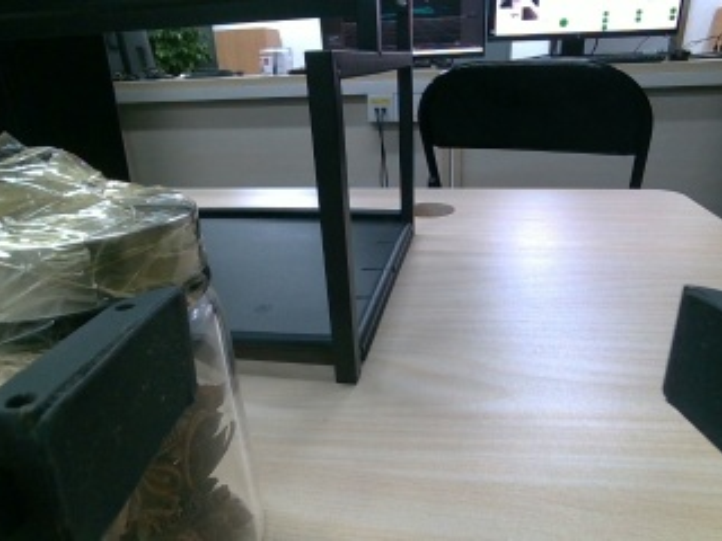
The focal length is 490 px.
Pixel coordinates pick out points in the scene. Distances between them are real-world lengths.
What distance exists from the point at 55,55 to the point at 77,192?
1.617 m

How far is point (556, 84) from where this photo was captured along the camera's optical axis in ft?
3.006

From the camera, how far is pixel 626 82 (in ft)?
2.827

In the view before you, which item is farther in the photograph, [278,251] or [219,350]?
[278,251]

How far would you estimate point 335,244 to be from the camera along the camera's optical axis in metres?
0.225

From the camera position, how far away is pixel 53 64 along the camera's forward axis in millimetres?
1404

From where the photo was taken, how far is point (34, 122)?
1430 mm

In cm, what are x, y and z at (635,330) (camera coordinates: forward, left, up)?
(28.0, -16.2, -3.5)

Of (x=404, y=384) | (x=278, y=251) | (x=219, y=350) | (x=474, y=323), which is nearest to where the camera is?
(x=219, y=350)

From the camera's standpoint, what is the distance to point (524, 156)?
5.070 ft

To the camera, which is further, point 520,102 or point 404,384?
point 520,102

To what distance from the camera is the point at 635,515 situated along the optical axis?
16.6 cm

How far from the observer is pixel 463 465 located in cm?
19.3

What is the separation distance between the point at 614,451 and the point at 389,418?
9.5 cm

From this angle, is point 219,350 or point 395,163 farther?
point 395,163

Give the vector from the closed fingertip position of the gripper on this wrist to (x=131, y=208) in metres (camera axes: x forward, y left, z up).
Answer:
(-0.005, 0.063, 0.022)

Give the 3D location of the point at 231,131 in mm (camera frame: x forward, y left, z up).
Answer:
(1760, 457, 492)

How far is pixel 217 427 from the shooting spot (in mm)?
125

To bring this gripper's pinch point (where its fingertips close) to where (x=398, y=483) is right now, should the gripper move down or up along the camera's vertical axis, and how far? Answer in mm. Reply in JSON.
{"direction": "down", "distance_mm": 73}

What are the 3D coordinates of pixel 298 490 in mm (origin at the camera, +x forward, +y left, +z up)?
(188, 24, -84)

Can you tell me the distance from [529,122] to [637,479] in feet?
3.041

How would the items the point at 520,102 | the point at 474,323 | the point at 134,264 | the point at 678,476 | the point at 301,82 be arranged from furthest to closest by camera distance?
the point at 301,82 → the point at 520,102 → the point at 474,323 → the point at 678,476 → the point at 134,264

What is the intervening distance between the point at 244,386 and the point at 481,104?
35.45 inches

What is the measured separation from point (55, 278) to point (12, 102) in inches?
64.88

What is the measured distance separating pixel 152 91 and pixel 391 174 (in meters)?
0.890

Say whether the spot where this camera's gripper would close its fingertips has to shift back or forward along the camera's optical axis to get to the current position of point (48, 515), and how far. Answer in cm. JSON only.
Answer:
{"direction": "back", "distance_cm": 5.3}

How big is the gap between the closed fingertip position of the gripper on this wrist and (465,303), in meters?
0.221
